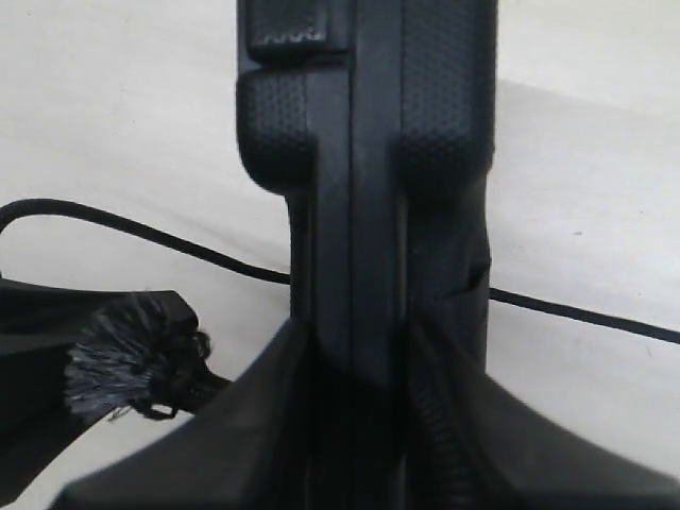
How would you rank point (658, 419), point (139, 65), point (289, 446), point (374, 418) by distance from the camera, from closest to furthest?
point (289, 446) < point (374, 418) < point (658, 419) < point (139, 65)

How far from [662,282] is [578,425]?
9.4 cm

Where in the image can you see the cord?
(138, 227)

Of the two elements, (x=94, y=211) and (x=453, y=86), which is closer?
(x=453, y=86)

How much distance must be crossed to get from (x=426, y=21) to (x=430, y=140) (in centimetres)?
2.4

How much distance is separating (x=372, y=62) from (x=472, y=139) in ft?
0.08

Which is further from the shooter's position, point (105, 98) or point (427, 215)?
point (105, 98)

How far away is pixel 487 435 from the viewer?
0.225 feet

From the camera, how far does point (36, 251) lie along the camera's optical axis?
395 mm

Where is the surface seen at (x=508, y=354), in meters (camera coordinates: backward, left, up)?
(-0.312, -0.101, -0.072)

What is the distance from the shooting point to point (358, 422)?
10.7cm

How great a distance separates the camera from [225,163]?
36.0 cm

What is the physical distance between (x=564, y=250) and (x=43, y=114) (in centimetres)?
37.9

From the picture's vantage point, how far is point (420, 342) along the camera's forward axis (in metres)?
0.10

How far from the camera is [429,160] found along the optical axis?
0.347ft

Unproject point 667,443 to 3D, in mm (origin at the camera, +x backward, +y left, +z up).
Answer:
(-291, -181, -116)

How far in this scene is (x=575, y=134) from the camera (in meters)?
0.31

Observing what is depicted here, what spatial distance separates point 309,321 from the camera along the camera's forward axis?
0.11m
